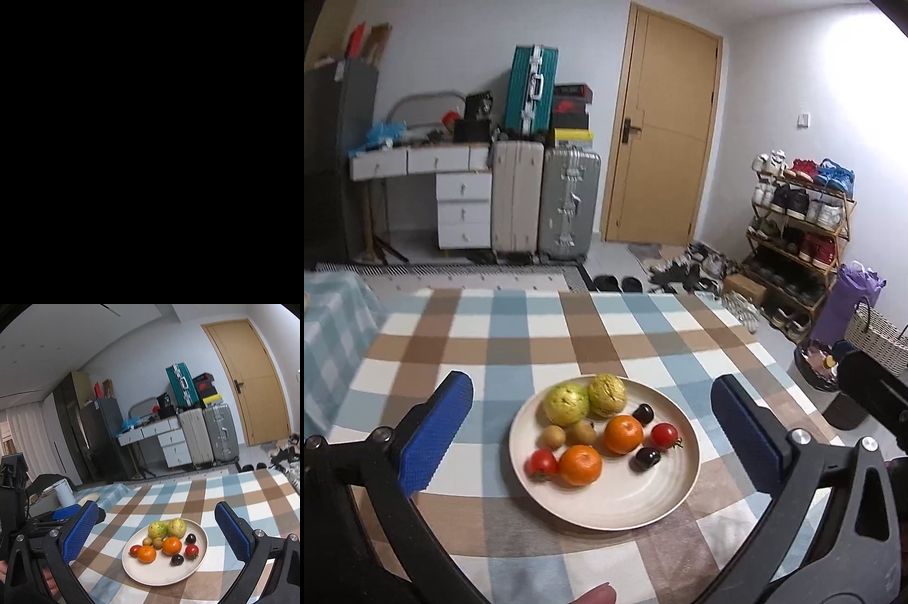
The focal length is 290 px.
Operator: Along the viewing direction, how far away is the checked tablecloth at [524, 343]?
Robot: Roughly 42.3 centimeters.
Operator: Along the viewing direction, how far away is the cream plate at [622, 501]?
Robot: Roughly 22.8 centimeters.
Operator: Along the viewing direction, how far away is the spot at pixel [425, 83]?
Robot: Roughly 129.4 centimeters.
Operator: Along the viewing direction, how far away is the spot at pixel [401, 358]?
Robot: Roughly 33.1 centimeters.
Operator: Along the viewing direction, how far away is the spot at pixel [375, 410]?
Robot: Roughly 24.4 centimeters.
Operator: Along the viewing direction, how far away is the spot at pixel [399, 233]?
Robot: Roughly 179.4 centimeters.
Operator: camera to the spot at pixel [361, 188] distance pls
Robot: Roughly 128.2 centimeters.
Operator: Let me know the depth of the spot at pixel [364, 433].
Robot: Roughly 21.1 centimeters.
